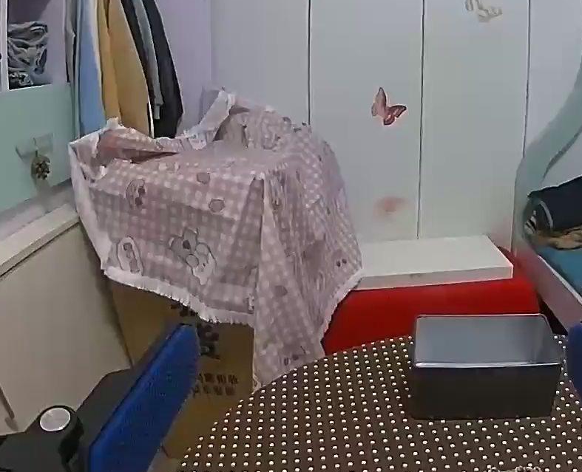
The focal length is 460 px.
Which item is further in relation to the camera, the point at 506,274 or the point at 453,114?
the point at 453,114

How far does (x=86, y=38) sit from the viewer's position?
3.347 ft

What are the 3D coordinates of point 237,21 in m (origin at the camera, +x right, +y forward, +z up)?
(-0.216, 1.500, 0.750)

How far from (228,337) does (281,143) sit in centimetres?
53.8

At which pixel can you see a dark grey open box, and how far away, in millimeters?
(485, 367), 374 millimeters

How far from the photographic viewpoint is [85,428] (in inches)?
3.02

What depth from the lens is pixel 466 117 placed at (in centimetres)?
152.2

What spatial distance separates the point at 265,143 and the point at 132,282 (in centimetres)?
56.6

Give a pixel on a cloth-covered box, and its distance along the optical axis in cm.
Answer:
(215, 212), 91.9 cm

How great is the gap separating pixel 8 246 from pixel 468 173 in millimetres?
1491

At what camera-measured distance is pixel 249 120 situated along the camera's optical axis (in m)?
1.444

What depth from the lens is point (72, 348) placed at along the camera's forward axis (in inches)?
35.97

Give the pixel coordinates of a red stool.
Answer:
[437,304]

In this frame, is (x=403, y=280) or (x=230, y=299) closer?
(x=230, y=299)

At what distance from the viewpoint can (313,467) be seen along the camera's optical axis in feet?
1.232

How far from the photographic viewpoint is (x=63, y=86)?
101.1 cm

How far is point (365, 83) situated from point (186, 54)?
25.43 inches

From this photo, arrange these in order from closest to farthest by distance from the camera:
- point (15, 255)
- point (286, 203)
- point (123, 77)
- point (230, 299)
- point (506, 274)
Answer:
point (15, 255), point (230, 299), point (286, 203), point (123, 77), point (506, 274)

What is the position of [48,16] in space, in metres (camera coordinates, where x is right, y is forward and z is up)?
(-0.670, 0.981, 0.539)

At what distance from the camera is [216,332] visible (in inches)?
41.86
